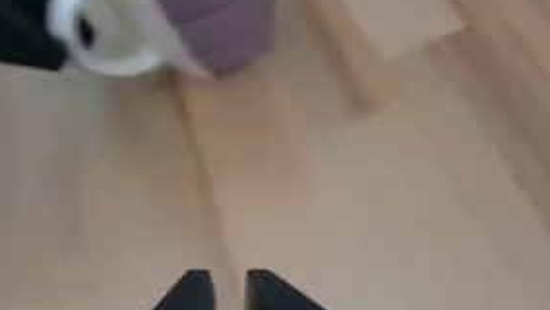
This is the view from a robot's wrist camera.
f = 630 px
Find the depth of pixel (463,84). 288 millimetres, roughly.
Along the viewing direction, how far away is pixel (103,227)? 289 millimetres or so.
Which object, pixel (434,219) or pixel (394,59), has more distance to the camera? It would be pixel (394,59).
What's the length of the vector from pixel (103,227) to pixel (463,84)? Around 173 millimetres, point to point.
